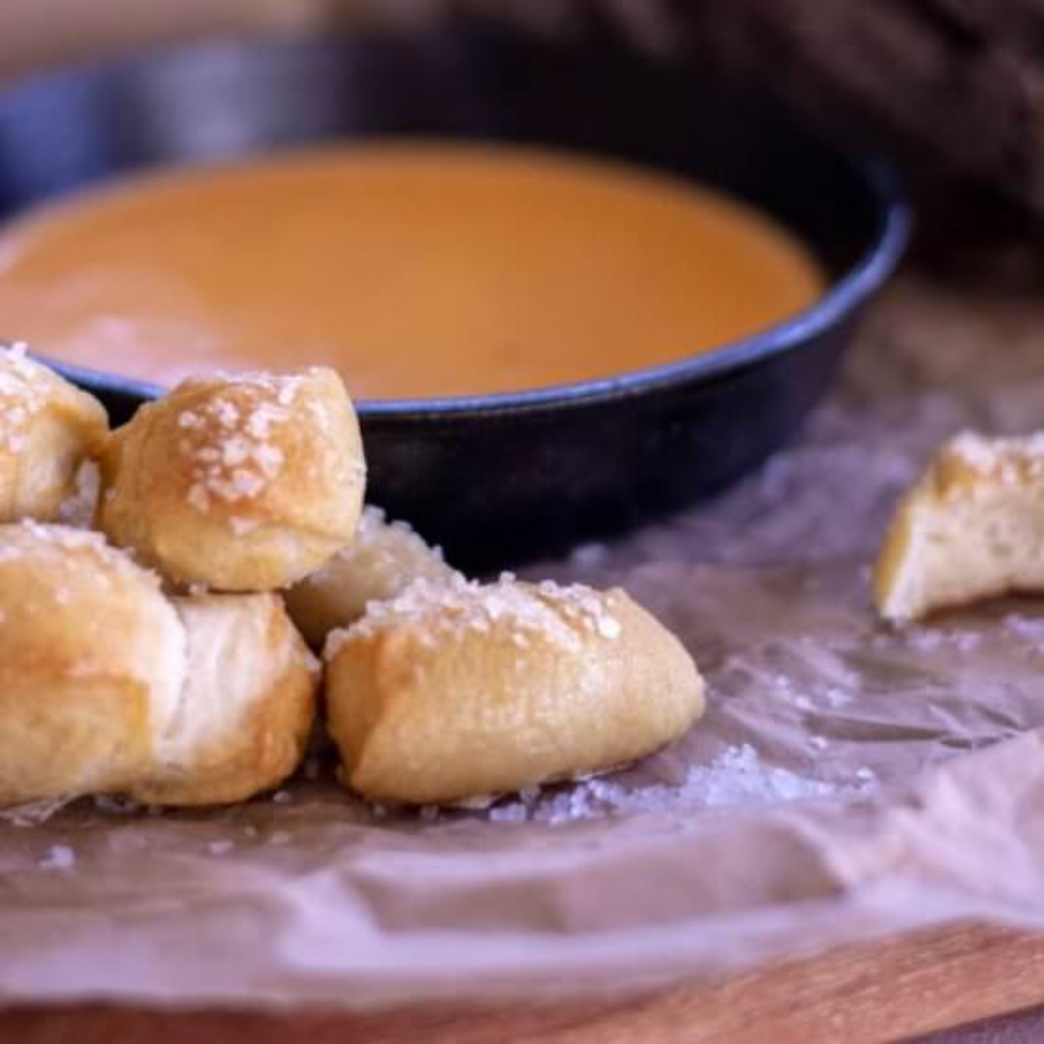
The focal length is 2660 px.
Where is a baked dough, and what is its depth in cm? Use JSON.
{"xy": [500, 688], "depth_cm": 29.9}
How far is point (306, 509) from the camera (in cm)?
29.8
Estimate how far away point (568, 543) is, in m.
0.364
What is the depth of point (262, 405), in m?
0.304
